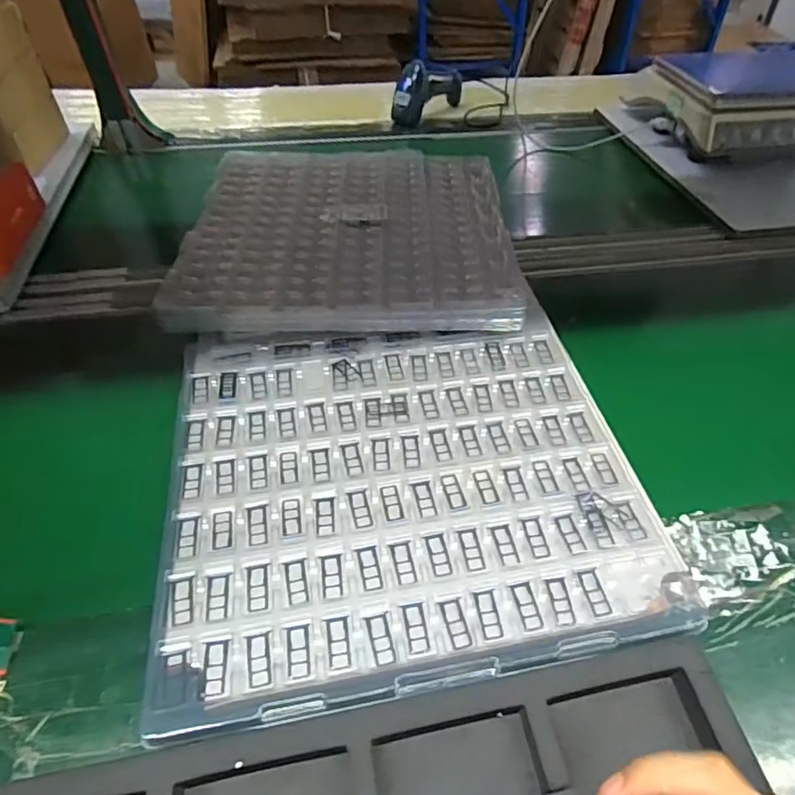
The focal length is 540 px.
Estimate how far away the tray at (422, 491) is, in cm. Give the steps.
Opposite edges: (147, 668), (694, 588)
Real span ≈ 49.2 cm
Span in pixels = √((694 − 147)² + (668 − 588)²) = 553 px
Depth = focal length × real span / span in pixels = 540 × 49.2 / 553 = 48.0 cm
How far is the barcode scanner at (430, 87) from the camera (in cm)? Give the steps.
Opposite edges: (393, 95), (461, 95)
Real span ≈ 13.7 cm
Span in pixels = 461 − 393 = 68 px
Depth = focal length × real span / span in pixels = 540 × 13.7 / 68 = 108.8 cm
